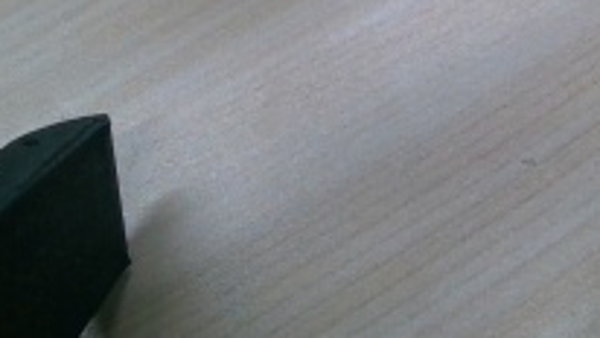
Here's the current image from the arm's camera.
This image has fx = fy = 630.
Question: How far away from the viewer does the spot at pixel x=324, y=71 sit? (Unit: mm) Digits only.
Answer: 118

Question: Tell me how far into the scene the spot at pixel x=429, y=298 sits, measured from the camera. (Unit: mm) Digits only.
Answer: 101

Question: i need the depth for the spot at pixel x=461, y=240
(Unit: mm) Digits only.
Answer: 103

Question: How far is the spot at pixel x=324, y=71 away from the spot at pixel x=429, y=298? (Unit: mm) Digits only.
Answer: 45

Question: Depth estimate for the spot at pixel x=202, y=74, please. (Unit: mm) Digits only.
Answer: 121

